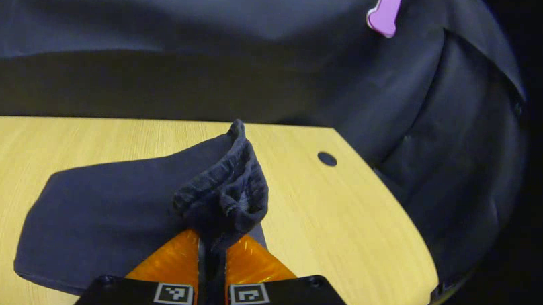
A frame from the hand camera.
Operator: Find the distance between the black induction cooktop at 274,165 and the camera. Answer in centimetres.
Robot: I can't spot any black induction cooktop.
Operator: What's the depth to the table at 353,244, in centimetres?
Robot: The depth is 35.7 centimetres.
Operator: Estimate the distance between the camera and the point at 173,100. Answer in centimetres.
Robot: 39.1 centimetres, roughly.
